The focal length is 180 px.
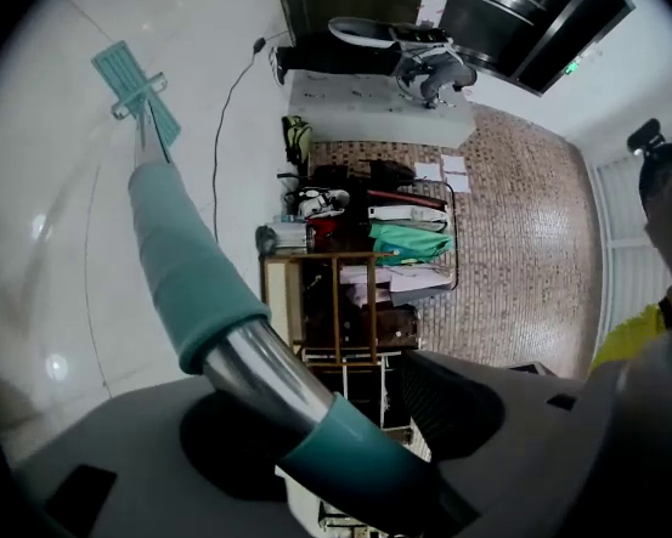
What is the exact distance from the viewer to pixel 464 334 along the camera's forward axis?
5.595 feet

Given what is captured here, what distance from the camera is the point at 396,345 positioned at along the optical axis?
129.4 centimetres

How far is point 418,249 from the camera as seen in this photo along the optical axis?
52.54 inches

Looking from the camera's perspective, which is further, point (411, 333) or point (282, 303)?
point (411, 333)

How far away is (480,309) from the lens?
1686mm

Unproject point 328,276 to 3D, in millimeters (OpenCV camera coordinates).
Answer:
(-61, 60, 1501)

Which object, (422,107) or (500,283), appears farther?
(500,283)

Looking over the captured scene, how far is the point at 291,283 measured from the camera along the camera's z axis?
4.108 ft

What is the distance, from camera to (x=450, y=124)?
4.284 ft

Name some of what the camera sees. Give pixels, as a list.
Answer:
- teal sleeve (192, 271)

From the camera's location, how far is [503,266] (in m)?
1.655

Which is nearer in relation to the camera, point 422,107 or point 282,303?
point 282,303

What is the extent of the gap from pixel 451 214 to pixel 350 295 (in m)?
1.260

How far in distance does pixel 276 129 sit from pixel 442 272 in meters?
1.808

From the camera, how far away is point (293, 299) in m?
1.277

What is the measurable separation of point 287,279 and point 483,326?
2139 mm

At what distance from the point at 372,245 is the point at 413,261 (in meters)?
0.474

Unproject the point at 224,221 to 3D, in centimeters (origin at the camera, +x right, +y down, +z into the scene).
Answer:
(-50.4, -20.9, 74.9)
